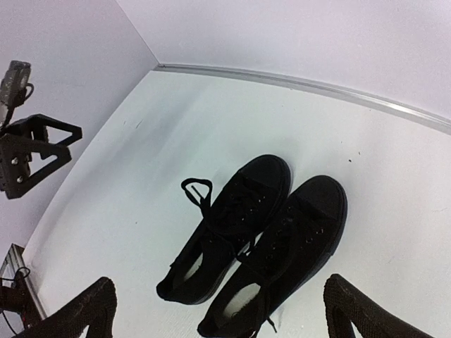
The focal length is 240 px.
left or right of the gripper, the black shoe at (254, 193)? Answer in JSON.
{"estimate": "right"}
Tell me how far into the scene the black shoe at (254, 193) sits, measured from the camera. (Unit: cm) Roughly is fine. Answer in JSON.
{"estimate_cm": 32}
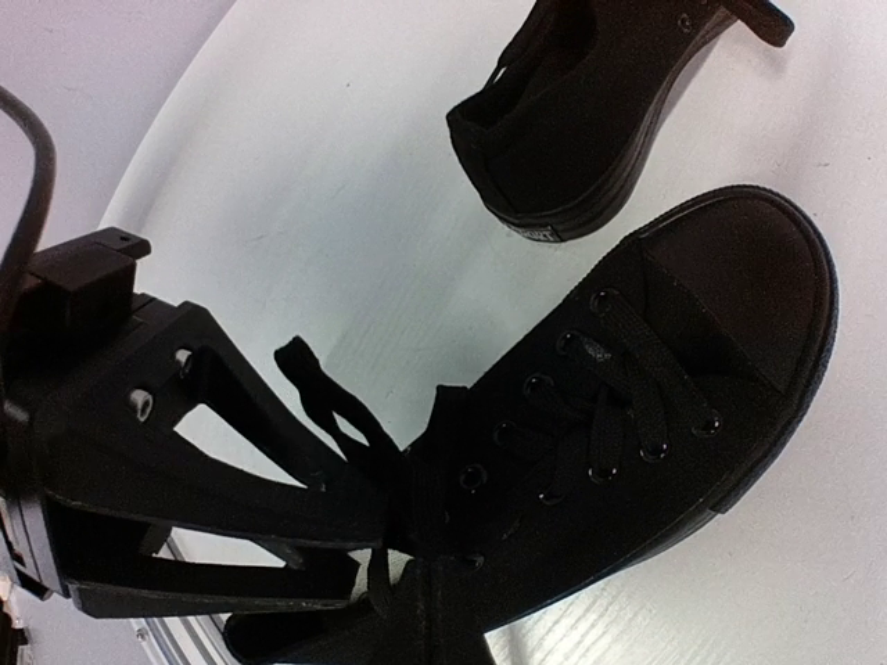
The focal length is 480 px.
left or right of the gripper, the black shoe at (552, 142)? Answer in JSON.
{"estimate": "right"}
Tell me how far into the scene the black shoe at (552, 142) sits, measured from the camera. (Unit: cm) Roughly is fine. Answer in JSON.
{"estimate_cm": 14}
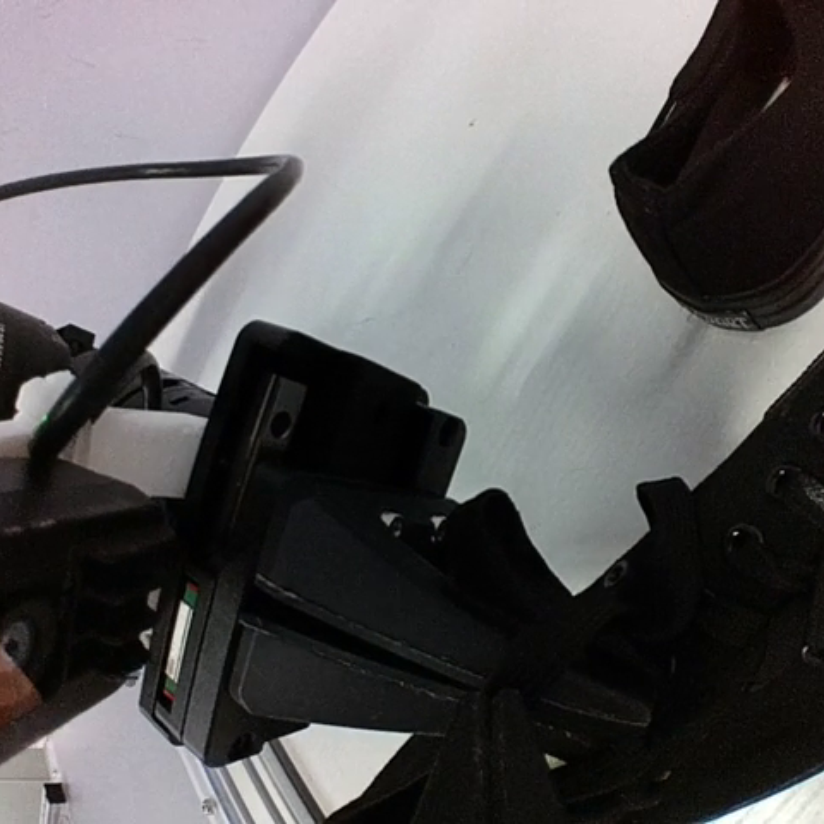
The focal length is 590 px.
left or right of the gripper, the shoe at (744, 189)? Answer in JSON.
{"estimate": "right"}
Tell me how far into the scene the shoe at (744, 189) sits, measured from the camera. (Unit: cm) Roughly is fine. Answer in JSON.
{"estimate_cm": 13}
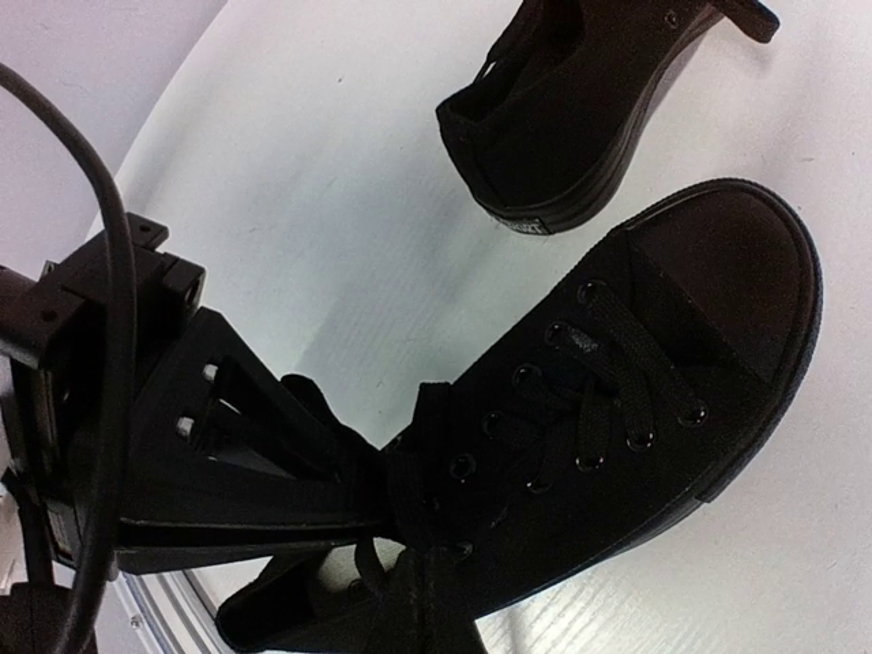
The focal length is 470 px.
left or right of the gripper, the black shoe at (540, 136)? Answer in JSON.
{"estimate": "right"}
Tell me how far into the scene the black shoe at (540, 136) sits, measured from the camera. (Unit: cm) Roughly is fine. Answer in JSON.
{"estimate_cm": 14}
